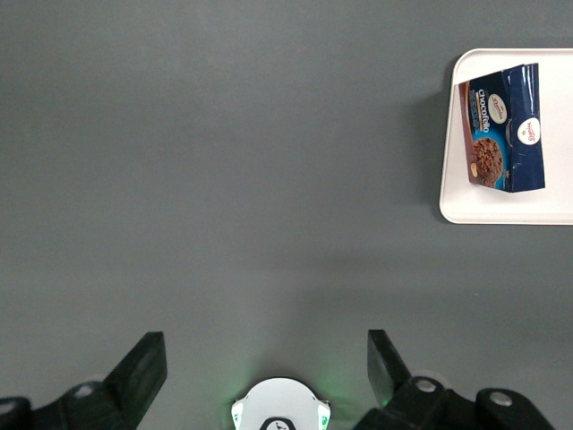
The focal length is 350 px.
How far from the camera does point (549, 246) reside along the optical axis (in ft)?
1.85

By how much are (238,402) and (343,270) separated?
12.17 inches

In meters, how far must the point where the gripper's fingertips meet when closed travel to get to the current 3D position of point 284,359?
0.53

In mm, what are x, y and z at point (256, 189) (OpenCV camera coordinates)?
(-51, -48, 550)

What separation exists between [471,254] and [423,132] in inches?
8.70

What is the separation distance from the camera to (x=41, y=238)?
58.3cm

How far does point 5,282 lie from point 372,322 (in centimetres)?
64.9

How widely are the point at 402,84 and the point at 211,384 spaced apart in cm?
62.8

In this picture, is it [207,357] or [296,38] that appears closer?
[296,38]

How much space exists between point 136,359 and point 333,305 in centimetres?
51.5

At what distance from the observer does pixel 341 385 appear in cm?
66.2

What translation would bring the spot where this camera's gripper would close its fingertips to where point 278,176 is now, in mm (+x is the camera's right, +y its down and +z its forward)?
(-4, -119, 377)

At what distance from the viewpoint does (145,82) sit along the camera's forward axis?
1.649ft

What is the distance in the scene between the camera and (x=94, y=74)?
19.70 inches

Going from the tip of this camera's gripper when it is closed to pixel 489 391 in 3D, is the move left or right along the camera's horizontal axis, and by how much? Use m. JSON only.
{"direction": "right", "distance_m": 0.070}

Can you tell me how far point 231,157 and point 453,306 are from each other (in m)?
0.45

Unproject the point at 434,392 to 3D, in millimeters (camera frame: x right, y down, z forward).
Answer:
(42, 50, 100)

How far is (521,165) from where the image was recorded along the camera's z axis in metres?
0.40

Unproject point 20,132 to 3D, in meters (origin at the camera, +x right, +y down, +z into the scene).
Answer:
(-0.411, -0.134, 0.528)

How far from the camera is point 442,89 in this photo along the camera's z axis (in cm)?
49.1

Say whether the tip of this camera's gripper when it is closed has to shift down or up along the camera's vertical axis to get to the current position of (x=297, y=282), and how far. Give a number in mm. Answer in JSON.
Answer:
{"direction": "down", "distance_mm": 56}

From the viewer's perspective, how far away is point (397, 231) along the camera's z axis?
0.57 m

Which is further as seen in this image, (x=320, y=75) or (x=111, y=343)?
(x=111, y=343)

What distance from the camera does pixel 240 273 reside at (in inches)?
23.58
